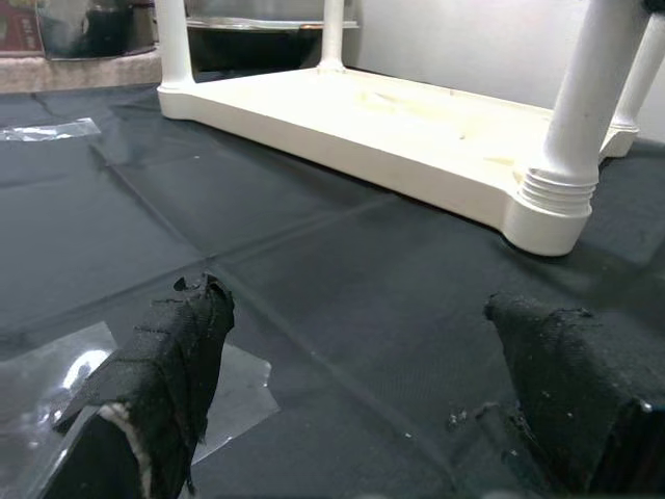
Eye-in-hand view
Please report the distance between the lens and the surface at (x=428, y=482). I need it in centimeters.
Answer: about 14.4 cm
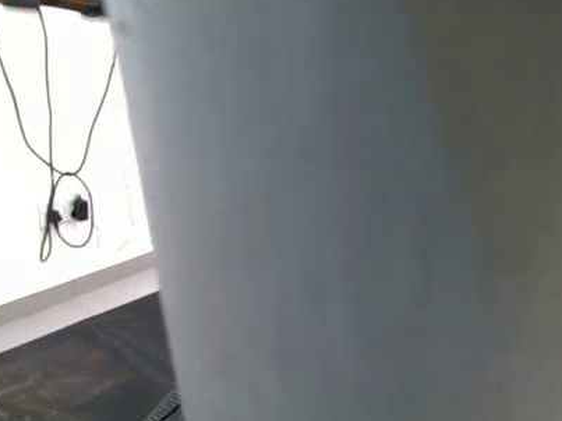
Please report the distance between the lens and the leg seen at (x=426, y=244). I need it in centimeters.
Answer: about 4.6 cm
